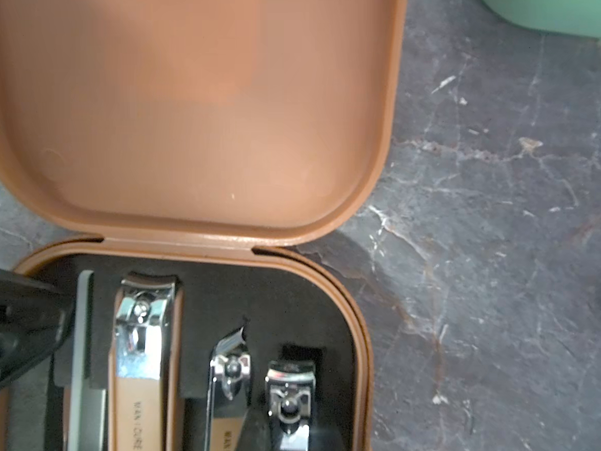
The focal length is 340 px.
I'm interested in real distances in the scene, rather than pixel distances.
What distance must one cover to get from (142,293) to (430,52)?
0.376 feet

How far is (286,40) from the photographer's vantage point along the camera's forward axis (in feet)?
0.359

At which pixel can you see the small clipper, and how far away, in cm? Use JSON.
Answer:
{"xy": [289, 379], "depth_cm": 9.4}

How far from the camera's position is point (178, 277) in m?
0.105

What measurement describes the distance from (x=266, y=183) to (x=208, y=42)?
44 millimetres

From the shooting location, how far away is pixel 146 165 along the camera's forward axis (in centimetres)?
10.9

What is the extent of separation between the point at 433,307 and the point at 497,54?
0.079 m

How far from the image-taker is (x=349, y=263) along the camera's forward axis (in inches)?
4.38

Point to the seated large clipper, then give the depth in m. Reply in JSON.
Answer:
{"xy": [140, 391], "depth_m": 0.099}

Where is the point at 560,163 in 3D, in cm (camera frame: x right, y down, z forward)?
(8.3, -1.8, 11.3)

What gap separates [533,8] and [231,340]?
0.129 m

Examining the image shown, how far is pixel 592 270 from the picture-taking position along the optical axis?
4.34 inches

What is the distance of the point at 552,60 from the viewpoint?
0.115 m

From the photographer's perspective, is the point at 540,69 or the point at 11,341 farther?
the point at 540,69

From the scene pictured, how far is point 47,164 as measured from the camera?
0.111 m

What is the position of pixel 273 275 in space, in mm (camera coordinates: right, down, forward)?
(-9, 14, 106)

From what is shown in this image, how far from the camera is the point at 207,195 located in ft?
0.358
